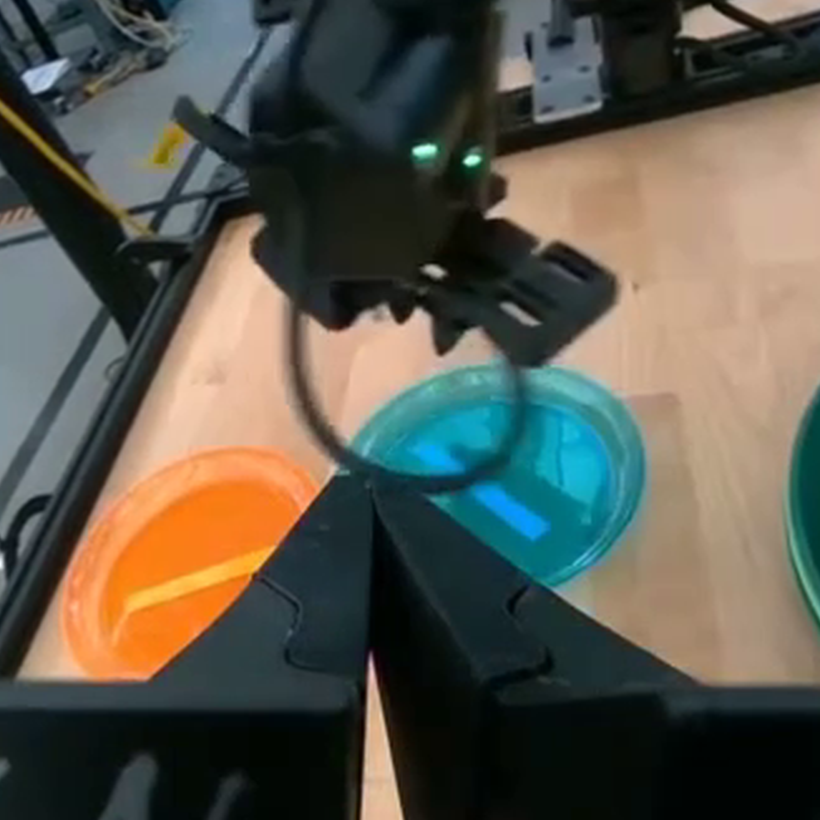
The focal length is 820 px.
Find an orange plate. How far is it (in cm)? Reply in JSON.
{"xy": [189, 564], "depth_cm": 45.6}
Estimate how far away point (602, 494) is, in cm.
36.8
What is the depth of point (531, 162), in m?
0.62
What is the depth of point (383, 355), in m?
0.53
